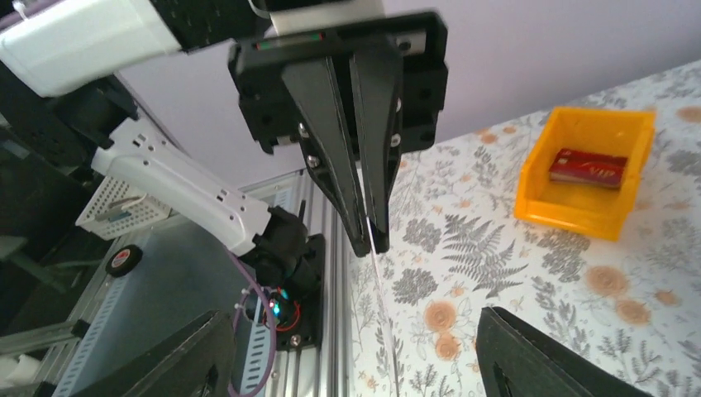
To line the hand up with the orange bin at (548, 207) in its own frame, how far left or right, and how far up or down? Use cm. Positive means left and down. (-24.2, 12.9)
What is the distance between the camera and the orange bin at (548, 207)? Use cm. 45.4
